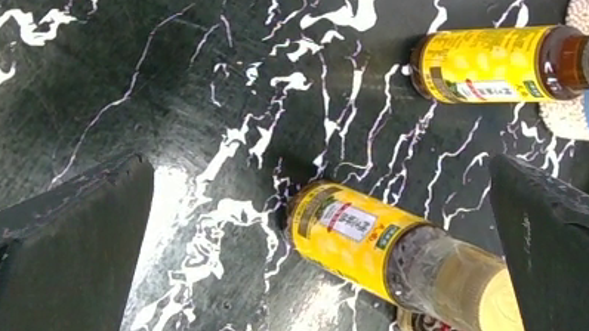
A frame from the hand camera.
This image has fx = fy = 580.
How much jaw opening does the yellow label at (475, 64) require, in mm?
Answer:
38 mm.
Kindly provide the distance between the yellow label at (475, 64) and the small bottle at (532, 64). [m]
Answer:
0.037 m.
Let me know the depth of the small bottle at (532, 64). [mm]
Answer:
274 mm.
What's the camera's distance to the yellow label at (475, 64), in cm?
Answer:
30.6 cm.
